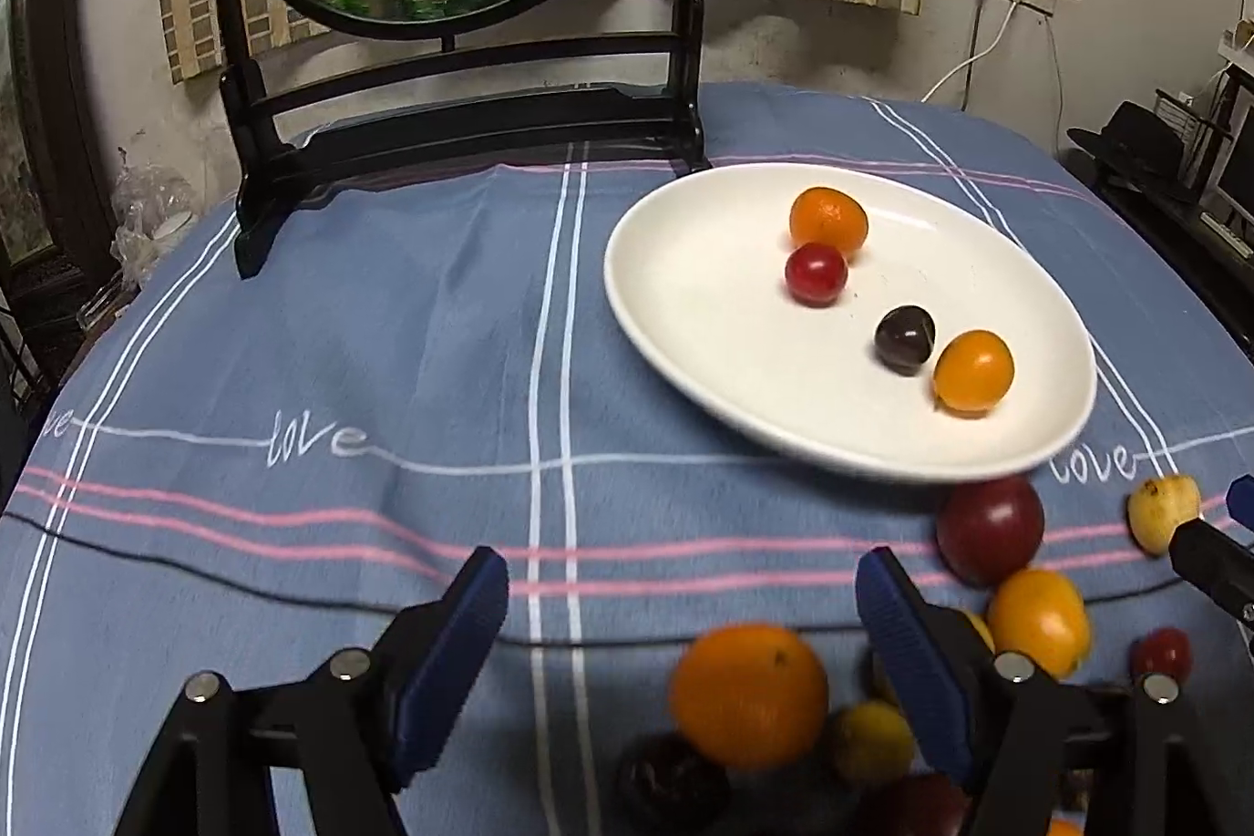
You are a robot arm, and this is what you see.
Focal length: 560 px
If the gripper always grabs whichever remaining object is closest to the camera, would it grab the red cherry tomato at pixel column 814, row 268 earlier than the big orange at pixel column 748, row 692?
no

If the photo were read like a map with north at the top, which of the big orange at pixel column 748, row 692 or the red cherry tomato at pixel column 814, row 268 would be further north?
the red cherry tomato

